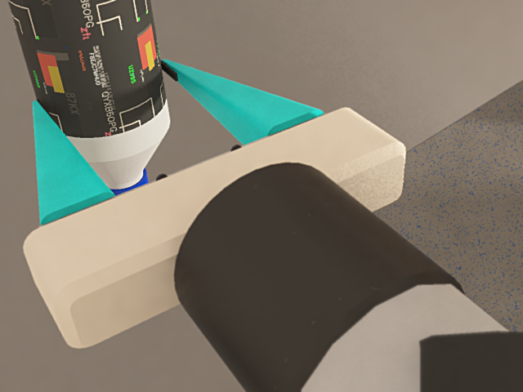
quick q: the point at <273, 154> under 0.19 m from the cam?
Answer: no
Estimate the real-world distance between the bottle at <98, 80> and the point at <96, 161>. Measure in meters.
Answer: approximately 0.047 m
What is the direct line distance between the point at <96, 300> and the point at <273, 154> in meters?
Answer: approximately 0.091 m
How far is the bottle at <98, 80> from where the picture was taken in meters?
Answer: approximately 0.329 m
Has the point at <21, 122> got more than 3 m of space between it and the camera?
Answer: no
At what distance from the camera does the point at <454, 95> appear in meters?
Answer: approximately 1.679 m
